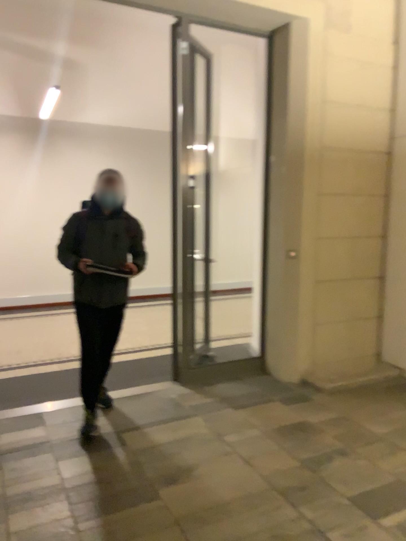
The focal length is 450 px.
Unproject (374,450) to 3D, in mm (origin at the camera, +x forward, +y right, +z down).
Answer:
(2877, 1106, 1193)

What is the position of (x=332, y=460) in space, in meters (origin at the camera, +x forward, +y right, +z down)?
(2.75, 0.80, 1.21)

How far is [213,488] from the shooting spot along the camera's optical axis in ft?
8.10

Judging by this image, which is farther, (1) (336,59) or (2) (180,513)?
(1) (336,59)

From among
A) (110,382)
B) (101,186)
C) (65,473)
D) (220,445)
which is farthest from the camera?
(110,382)

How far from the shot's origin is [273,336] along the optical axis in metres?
4.23

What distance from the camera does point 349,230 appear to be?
403 centimetres

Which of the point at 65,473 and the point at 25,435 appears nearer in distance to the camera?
the point at 65,473

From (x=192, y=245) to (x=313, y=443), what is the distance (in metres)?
1.77

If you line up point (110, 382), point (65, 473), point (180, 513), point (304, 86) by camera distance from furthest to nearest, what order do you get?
point (110, 382)
point (304, 86)
point (65, 473)
point (180, 513)

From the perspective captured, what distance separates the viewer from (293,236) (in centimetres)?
398

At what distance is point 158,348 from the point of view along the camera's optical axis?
15.4 feet

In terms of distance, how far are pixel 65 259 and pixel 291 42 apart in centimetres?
260

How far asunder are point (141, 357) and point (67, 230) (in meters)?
1.84

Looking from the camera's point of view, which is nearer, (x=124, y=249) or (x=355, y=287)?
(x=124, y=249)

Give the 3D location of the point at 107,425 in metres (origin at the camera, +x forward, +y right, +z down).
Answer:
(3.17, -0.67, 1.13)

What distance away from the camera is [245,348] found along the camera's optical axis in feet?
15.0

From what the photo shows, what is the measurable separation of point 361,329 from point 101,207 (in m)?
2.66

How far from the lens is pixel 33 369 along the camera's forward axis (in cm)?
432

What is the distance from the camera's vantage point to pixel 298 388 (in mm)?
3871

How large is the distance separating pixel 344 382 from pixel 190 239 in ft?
6.31

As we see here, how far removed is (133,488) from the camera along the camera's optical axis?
8.09 feet

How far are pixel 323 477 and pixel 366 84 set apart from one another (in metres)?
3.21
